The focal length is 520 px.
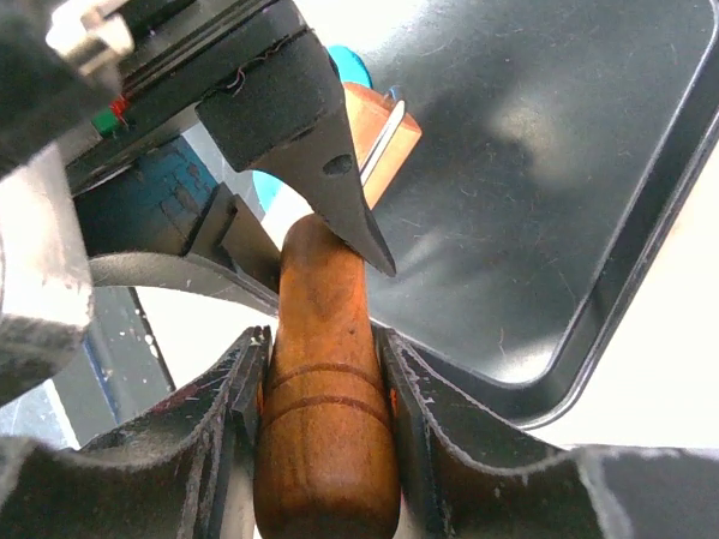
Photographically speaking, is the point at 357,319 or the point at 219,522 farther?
the point at 357,319

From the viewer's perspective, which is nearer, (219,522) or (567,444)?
(219,522)

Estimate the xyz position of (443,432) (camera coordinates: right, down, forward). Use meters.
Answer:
(0.013, 0.025, 0.078)

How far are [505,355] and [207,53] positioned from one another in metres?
0.242

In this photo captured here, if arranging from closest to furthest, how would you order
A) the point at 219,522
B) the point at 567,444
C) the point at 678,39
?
the point at 219,522
the point at 678,39
the point at 567,444

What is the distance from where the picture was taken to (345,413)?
104 mm

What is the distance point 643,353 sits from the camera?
257mm

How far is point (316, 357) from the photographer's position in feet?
0.384

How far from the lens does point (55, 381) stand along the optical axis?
1.373 feet

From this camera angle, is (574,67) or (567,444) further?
(567,444)

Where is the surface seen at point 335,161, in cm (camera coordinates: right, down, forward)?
(-0.6, -2.5, 12.1)

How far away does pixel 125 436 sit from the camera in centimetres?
7.3

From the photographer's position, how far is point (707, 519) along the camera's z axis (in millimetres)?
33

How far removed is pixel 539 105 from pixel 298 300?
0.599ft

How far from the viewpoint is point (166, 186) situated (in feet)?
0.473

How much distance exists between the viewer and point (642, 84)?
0.242 m

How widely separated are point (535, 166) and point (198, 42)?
0.217 meters

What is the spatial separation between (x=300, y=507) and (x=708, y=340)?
0.760 ft

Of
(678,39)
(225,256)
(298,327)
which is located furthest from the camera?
(678,39)

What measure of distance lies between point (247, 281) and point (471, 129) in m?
0.165

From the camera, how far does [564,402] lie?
0.897ft

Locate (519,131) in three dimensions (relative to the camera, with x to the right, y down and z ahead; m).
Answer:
(0.080, -0.070, 0.265)

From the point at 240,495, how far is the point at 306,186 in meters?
0.068
